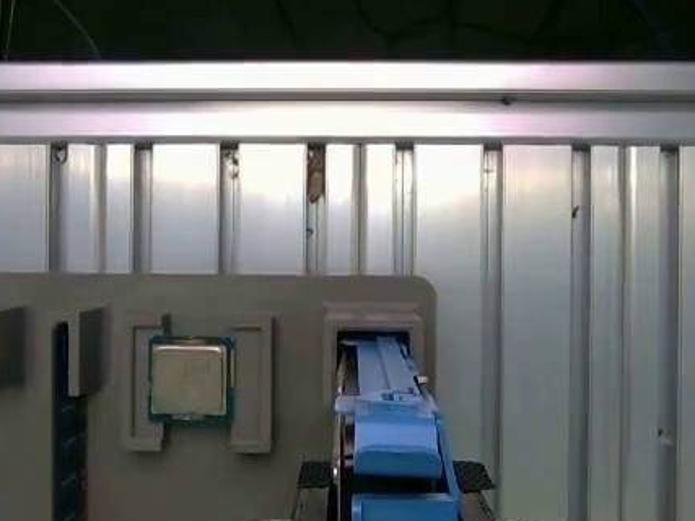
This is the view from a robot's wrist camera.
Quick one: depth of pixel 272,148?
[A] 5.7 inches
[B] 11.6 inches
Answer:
B
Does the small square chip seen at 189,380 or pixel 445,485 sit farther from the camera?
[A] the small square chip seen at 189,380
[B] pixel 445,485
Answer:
A
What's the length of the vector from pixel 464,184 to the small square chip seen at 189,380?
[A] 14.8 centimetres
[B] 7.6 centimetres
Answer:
A
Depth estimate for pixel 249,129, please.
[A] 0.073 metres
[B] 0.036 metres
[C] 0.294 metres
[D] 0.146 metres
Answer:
C
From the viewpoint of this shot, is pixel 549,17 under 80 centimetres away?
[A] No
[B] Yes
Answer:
A
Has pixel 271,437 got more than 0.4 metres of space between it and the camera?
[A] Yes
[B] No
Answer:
B
